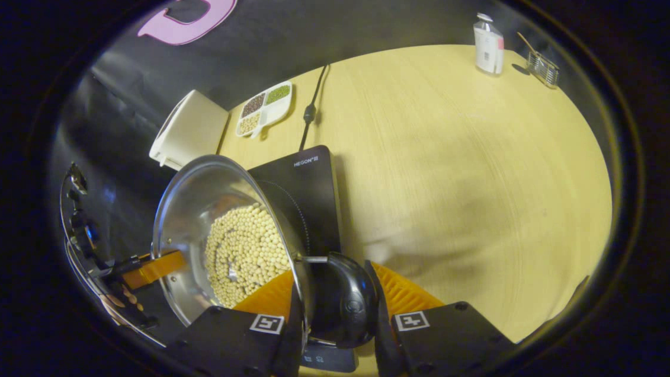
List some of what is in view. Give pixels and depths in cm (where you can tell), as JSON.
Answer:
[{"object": "beans", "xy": [245, 252], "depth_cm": 19.4}, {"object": "cooktop", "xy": [305, 191], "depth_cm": 22.4}, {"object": "bottle", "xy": [487, 44]}]

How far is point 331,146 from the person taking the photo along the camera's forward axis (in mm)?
298

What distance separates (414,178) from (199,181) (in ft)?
0.896

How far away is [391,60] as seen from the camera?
332 millimetres

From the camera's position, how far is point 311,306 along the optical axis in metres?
0.101

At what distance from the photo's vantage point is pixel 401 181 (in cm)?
23.7

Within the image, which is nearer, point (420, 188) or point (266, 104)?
point (420, 188)

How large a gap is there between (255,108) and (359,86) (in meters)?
0.266

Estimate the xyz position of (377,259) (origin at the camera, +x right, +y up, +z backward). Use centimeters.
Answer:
(5.2, -9.9, -21.4)

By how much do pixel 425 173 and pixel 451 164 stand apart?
0.040 m

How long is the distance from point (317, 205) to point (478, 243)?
8.07 inches

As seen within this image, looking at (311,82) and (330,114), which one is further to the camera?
(311,82)

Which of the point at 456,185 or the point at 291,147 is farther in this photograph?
the point at 291,147

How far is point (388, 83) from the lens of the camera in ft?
1.005

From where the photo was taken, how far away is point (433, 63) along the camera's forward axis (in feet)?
0.940

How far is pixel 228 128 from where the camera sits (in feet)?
1.511

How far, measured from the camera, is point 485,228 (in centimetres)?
17.4

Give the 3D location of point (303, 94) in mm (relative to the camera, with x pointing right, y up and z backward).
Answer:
(-73, 245, -384)
